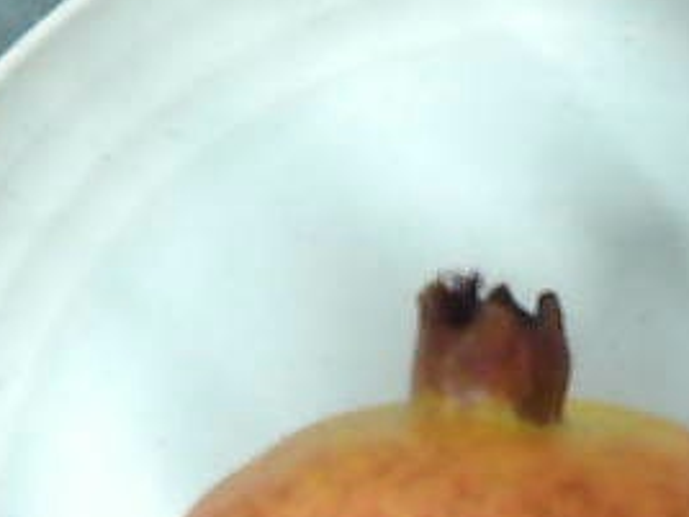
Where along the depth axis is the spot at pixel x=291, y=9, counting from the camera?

Approx. 16.3cm

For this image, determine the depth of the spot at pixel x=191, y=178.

Approx. 17.6cm

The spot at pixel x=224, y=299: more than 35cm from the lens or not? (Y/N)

N

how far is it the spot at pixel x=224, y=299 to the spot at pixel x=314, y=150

Approx. 2.6cm

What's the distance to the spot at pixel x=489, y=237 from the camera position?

Approx. 16.8cm

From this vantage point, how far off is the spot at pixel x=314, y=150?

Approx. 17.2cm

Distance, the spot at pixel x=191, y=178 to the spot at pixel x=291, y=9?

Approx. 3.0cm

